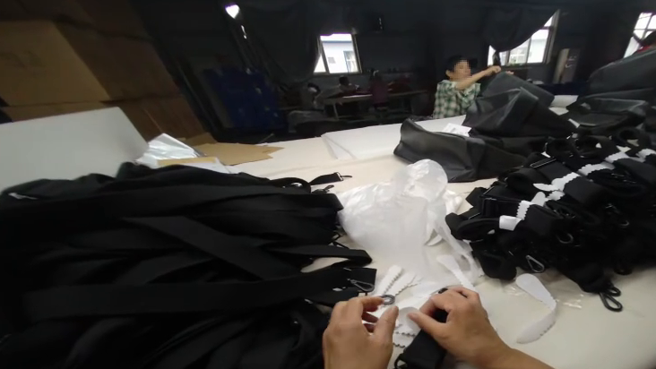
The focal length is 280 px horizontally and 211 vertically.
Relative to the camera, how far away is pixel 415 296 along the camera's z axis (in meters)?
0.383

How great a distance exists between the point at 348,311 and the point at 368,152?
1.072 metres

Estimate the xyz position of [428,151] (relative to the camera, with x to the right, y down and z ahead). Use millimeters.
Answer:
(349, -157, 964)

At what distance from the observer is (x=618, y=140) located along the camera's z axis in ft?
1.421

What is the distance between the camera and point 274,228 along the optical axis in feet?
1.678

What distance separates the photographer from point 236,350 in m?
0.289

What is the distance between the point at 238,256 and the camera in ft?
1.280

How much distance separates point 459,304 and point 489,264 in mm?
156

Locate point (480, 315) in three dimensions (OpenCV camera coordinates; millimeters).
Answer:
(164, 193, 255)

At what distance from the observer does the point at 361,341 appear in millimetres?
246

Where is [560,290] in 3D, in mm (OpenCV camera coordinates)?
(345, 207, 317)

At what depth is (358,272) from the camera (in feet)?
1.444

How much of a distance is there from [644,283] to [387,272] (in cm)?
42.4

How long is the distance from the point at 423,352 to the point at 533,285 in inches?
8.88

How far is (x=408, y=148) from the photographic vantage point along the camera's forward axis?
3.632ft

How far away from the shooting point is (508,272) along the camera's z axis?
14.26 inches
